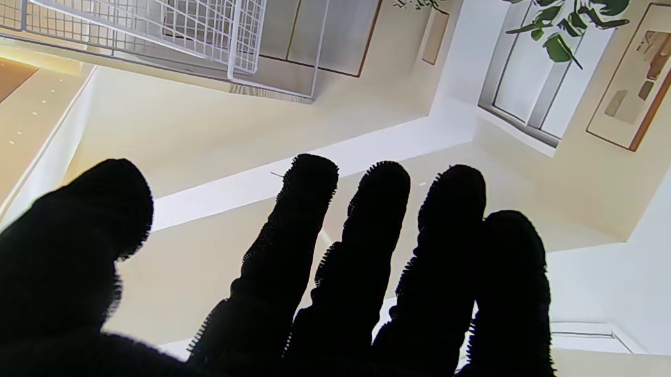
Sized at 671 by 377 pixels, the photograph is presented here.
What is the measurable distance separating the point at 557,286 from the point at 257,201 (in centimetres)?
45.1

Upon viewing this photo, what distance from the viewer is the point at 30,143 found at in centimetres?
66.4

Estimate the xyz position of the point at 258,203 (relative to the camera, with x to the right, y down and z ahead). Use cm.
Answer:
(-12.3, 2.5, 54.8)

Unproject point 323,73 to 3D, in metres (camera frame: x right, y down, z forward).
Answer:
(-0.020, -0.166, 0.520)

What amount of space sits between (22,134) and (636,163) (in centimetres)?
104.6

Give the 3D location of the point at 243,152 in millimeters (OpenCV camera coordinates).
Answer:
(-147, -56, 550)

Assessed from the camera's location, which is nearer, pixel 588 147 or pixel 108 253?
pixel 108 253

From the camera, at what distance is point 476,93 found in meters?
0.500

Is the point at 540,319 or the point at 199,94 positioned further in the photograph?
the point at 199,94

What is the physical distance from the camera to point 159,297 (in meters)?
0.586

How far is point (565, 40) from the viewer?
1.591 feet

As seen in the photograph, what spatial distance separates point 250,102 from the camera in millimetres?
547

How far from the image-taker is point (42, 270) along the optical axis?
56 millimetres

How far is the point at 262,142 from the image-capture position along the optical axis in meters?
0.543

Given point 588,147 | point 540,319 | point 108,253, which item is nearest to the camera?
point 108,253

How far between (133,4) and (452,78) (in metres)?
0.525

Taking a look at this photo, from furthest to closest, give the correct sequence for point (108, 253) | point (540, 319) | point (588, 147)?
point (588, 147)
point (540, 319)
point (108, 253)

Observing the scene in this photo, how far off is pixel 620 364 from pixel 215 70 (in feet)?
2.037

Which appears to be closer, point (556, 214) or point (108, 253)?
point (108, 253)

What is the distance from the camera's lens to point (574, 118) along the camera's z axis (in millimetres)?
496

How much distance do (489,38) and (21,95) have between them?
0.860 metres

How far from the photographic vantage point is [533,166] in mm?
505

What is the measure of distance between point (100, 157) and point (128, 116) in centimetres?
9.8
